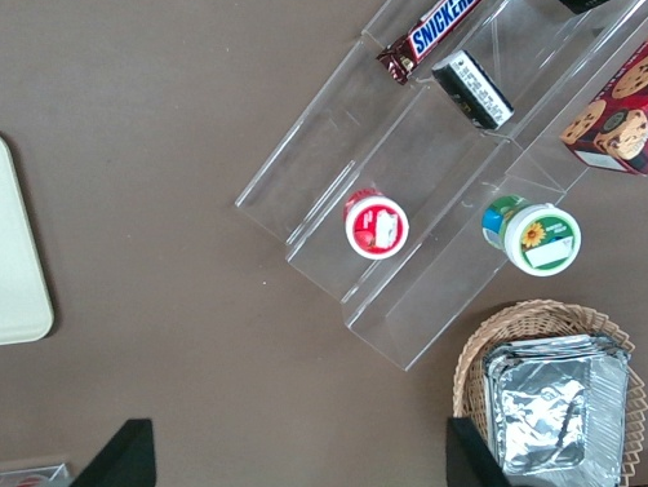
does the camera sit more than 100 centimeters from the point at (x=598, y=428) No.
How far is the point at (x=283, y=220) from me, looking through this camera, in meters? Around 0.604 meters.
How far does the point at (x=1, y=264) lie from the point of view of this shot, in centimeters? Around 60.7 centimeters.
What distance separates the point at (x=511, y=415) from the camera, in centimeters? Around 60.6 centimeters.
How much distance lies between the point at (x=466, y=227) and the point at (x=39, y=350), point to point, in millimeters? Around 537 millimeters.
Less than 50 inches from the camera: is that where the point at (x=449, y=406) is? Yes.
